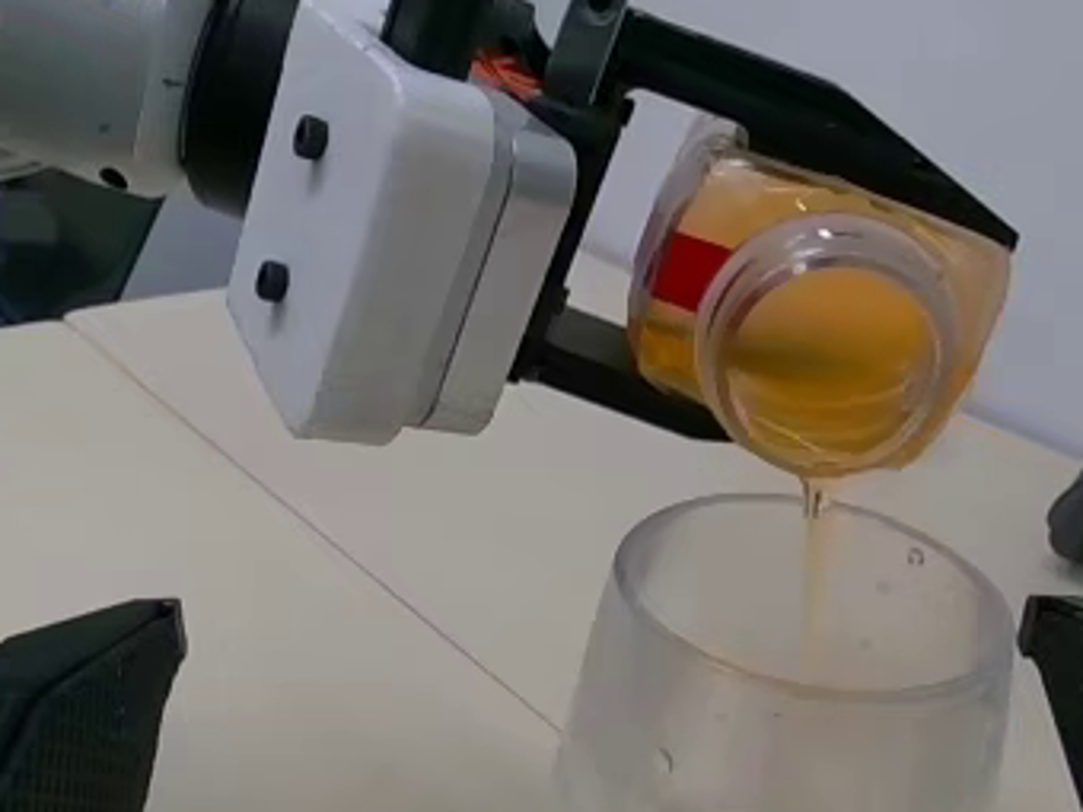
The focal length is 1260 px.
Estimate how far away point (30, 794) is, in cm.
7.1
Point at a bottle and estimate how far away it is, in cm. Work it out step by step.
Pixel: (801, 304)
Edges: (640, 245), (964, 388)
Apparent size = √((964 − 640)² + (388 − 245)²) = 354 px
Real size ≈ 5.4 cm
Distance from the camera = focal length × real size / apparent size = 1260 × 5.4 / 354 = 19.2 cm
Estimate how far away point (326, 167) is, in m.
0.156
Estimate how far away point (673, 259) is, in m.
0.195
